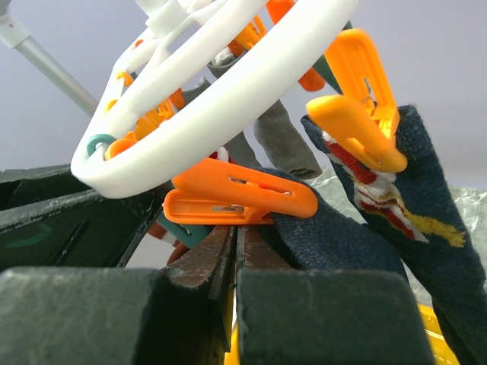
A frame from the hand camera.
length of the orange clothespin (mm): 56
